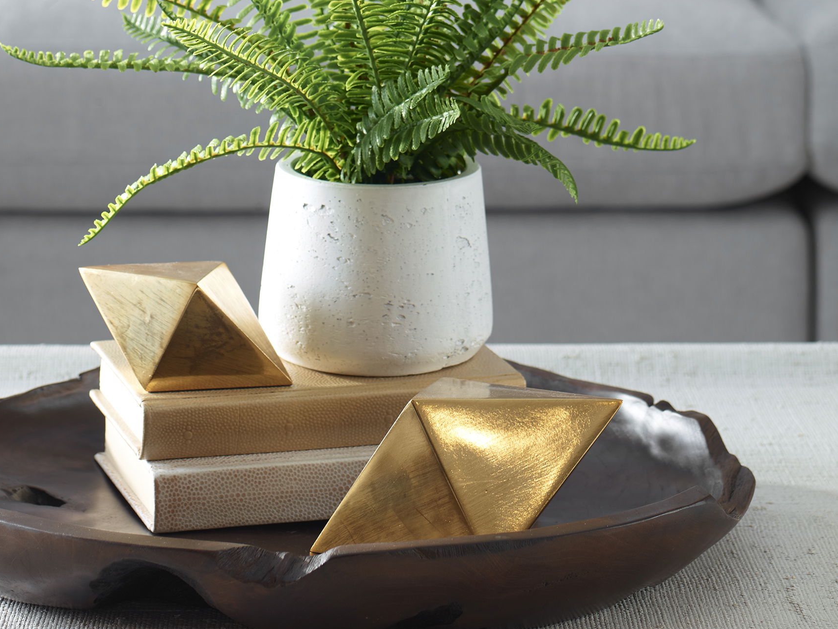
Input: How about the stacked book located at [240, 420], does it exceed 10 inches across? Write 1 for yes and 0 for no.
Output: 0
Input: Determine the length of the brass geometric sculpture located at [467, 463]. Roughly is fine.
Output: Roughly 7 inches
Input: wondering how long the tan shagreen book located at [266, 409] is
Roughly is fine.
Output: Roughly 10 inches
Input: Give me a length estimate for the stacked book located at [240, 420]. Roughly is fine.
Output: Roughly 10 inches
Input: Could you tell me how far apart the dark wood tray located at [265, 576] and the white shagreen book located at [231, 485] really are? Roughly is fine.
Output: Roughly 5 inches
